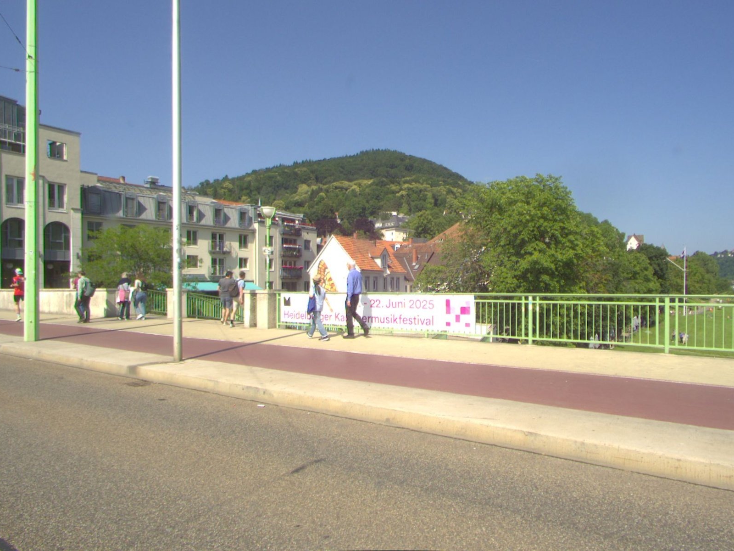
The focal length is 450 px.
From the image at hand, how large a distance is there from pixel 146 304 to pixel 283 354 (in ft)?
35.5

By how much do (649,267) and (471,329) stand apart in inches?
3136

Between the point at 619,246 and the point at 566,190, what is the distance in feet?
83.4

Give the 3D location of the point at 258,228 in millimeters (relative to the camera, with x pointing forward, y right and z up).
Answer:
(55923, -13115, 5507)

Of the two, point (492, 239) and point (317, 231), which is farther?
point (317, 231)

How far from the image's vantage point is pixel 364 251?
55312mm

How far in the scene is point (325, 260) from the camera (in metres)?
53.0

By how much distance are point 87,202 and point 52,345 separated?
39414 mm

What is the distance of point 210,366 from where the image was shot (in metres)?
7.62

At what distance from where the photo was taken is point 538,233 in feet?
91.3

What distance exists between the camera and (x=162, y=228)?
141ft

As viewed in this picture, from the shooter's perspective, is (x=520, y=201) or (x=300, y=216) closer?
(x=520, y=201)

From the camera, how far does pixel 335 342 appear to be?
33.2ft

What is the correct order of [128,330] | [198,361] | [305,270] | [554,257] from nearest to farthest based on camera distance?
[198,361] → [128,330] → [554,257] → [305,270]

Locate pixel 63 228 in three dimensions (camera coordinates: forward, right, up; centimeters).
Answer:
(4178, -2700, 402)

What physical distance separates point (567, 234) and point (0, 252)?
43.9 metres

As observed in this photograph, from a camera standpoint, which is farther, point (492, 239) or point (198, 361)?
point (492, 239)

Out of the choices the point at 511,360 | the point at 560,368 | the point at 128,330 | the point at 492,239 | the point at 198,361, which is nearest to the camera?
the point at 560,368

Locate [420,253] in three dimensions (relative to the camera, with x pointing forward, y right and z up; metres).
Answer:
(69.01, 8.30, 3.21)

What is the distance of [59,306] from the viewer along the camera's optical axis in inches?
821

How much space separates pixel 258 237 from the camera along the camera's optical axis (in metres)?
56.0

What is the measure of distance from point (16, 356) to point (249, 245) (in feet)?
152

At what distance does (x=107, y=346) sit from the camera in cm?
1015
